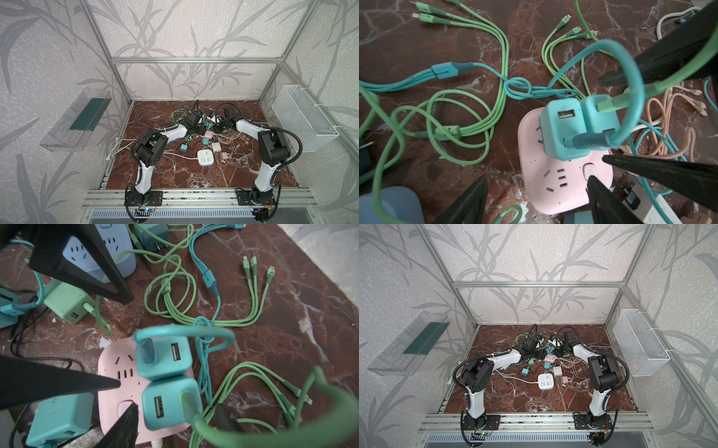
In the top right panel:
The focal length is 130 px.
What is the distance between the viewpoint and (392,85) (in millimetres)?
131

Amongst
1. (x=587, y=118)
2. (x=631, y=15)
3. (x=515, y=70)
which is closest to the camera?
(x=587, y=118)

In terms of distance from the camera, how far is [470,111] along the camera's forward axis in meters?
0.15

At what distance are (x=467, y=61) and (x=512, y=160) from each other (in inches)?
5.13

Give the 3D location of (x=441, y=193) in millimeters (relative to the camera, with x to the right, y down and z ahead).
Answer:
(-97, 77, 126)

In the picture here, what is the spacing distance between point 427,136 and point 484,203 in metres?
0.09

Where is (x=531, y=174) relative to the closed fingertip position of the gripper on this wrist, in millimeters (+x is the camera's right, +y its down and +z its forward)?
(-5, 5, 25)

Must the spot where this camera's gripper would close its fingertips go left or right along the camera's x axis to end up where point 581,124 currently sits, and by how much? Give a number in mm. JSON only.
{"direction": "right", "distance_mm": 32}

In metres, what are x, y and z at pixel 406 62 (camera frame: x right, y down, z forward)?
(-0.153, -0.053, 0.146)

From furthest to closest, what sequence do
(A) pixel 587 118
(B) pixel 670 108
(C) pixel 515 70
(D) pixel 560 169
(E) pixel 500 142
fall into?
(B) pixel 670 108 → (C) pixel 515 70 → (E) pixel 500 142 → (D) pixel 560 169 → (A) pixel 587 118

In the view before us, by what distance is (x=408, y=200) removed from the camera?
0.11 metres

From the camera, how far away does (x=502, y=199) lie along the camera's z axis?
0.447ft

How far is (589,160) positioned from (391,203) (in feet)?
0.57

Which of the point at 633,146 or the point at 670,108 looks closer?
the point at 633,146

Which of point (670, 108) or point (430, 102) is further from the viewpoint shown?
point (670, 108)

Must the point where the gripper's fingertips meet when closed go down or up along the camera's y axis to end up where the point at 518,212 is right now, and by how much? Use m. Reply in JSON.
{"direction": "down", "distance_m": 0.051}

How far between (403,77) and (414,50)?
0.04 m

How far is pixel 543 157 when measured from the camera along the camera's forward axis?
0.12 m

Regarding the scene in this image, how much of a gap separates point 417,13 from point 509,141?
194 mm

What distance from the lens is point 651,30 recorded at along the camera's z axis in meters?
0.26

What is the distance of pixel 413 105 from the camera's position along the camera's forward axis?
138 millimetres

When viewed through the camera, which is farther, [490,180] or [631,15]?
[631,15]

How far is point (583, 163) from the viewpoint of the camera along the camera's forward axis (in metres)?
0.13

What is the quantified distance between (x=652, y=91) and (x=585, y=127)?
0.134 ft

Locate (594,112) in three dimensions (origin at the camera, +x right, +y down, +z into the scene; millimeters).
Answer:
(42, 1, 95)

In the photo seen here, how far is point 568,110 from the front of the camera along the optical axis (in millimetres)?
92

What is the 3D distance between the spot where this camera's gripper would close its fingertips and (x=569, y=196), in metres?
0.05
